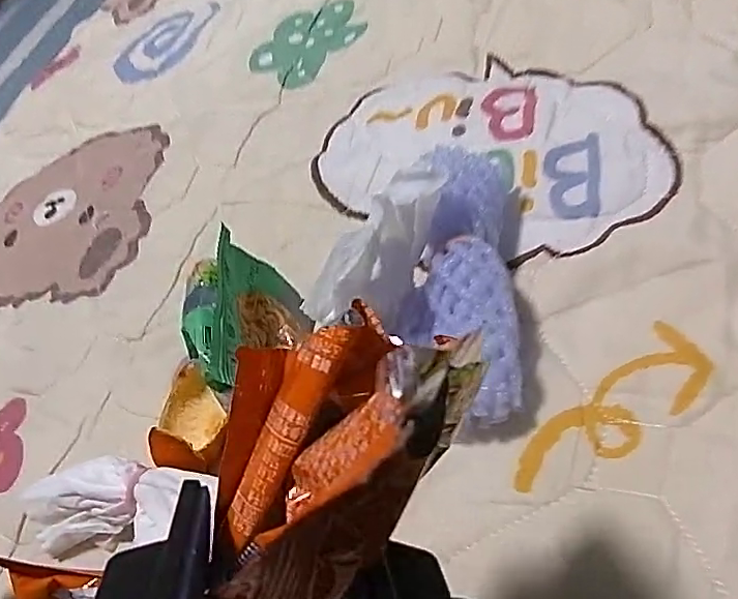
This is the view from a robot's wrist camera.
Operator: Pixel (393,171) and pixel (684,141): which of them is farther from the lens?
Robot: pixel (393,171)
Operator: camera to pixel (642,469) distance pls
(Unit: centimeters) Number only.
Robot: 19.8
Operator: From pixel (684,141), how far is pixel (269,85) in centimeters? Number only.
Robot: 28.6
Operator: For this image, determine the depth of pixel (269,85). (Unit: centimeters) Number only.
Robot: 43.4
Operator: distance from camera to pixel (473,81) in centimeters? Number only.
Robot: 35.1
